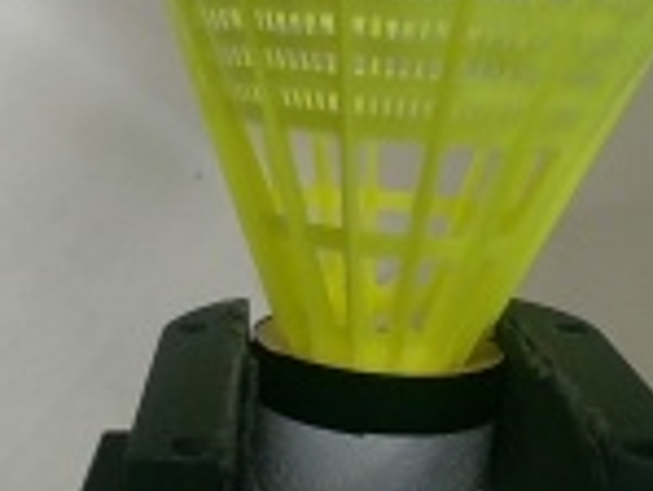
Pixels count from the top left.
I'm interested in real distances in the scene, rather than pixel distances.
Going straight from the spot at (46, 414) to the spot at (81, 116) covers 0.082 meters.
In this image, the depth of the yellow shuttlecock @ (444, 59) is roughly 0.069 meters.
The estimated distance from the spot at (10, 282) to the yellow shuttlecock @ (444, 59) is 0.201 meters.
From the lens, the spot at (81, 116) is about 0.261 meters away.
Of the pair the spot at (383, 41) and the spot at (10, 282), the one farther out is the spot at (10, 282).
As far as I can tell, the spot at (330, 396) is 0.085 meters from the camera.
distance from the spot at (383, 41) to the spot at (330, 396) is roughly 0.033 meters
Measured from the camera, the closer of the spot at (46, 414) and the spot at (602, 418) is the spot at (602, 418).
